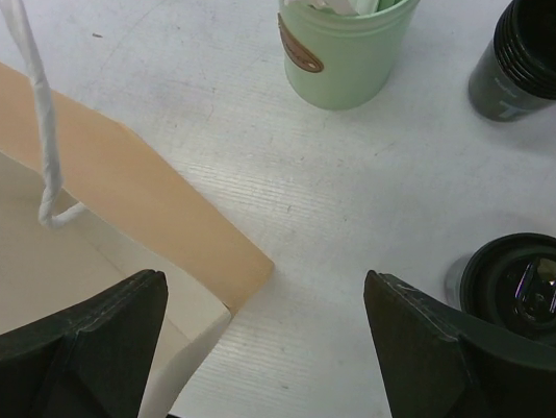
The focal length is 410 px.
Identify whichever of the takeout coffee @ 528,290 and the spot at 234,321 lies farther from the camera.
the spot at 234,321
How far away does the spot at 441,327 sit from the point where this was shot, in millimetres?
89 mm
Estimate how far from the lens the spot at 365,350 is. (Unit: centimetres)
37.8 cm
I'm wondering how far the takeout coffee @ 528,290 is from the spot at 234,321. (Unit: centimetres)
24.4 cm
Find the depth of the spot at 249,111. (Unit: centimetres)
41.3 cm
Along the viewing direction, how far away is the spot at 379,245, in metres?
0.388 m
